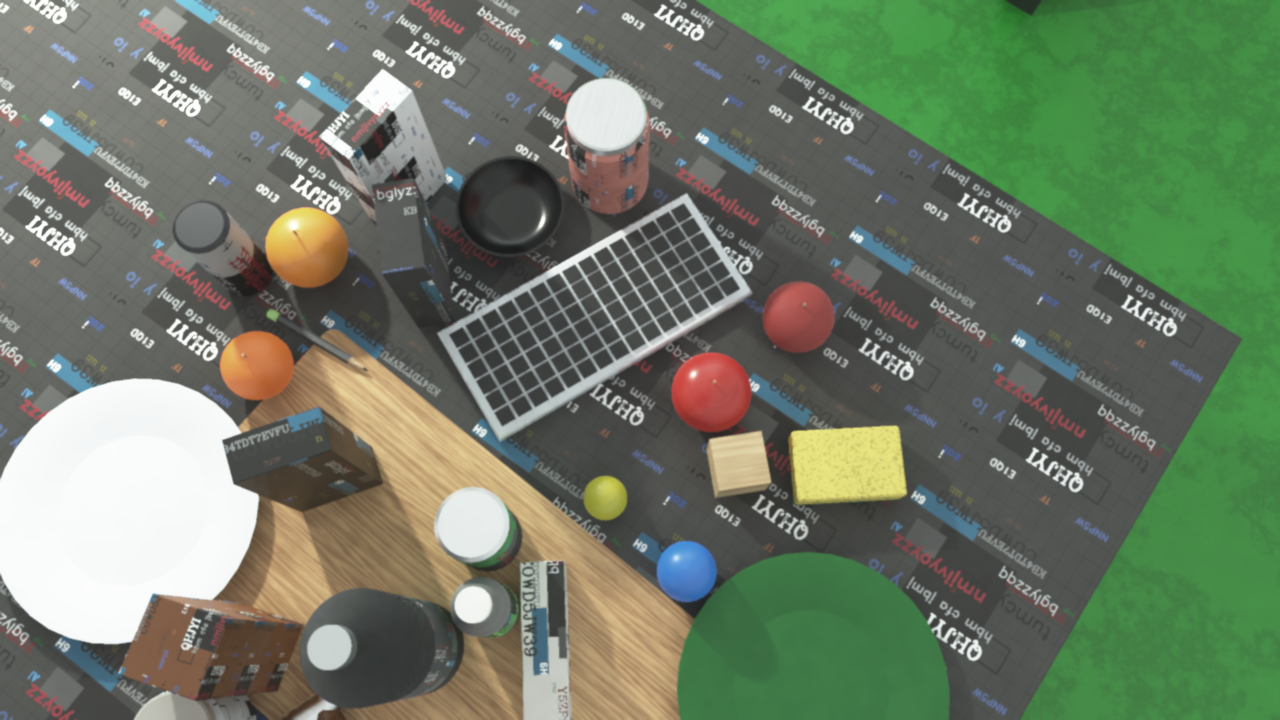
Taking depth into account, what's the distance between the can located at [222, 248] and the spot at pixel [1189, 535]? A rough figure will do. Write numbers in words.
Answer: one hundred sixty-five centimetres
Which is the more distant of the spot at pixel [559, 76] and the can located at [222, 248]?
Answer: the spot at pixel [559, 76]
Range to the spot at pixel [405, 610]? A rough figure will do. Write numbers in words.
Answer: eighty-two centimetres
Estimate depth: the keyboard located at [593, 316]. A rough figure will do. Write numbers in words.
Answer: one hundred ten centimetres
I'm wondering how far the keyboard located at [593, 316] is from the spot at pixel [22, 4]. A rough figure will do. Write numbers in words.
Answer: seventy-five centimetres
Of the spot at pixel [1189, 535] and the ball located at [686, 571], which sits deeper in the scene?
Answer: the spot at pixel [1189, 535]
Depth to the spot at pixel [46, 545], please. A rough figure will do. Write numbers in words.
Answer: one hundred five centimetres
